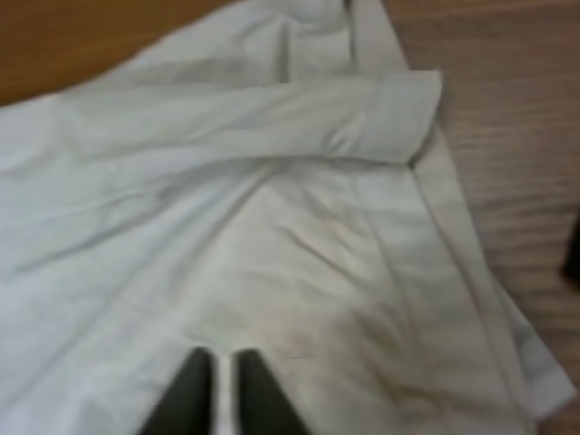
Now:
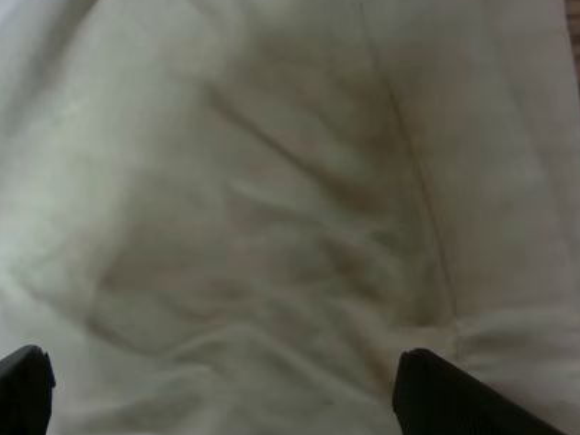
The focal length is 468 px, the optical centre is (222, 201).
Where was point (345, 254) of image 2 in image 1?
[369, 329]
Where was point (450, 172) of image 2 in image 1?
[424, 279]
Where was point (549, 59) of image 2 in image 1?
[466, 219]
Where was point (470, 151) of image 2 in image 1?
[433, 267]
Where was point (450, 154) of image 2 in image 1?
[422, 269]
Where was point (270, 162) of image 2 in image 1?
[323, 275]
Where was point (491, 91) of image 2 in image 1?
[439, 235]
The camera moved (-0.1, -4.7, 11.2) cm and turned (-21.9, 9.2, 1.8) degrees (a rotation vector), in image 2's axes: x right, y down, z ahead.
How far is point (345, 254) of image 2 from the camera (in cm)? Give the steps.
In image 1: (369, 329)
Lens distortion: small
With the camera's turn undone = (369, 329) rotated by (21.9, -9.2, -1.8) degrees = (287, 142)
Shift in y = 142 − 254 = -112 px
Pixels from centre = 142 − 201 = -59 px
Depth = (focal length × move down − pixels from centre × move ahead) / shift = (468 × (-4.7) − (-59) × 11.2) / (-112) = (-2199.6 − (-660.8)) / (-112) = -1538.8 / (-112) = 13.7 cm
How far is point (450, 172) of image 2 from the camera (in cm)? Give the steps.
In image 1: (424, 279)
Lens distortion: small
With the camera's turn undone = (424, 279) rotated by (21.9, -9.2, -1.8) degrees = (341, 93)
Shift in x = 341 − 450 = -109 px
Pixels from centre = 341 − 222 = 119 px
Depth = (focal length × move right − pixels from centre × move ahead) / shift = (468 × (-0.1) − 119 × 11.2) / (-109) = (-46.8 − 1332.8) / (-109) = -1379.6 / (-109) = 12.7 cm
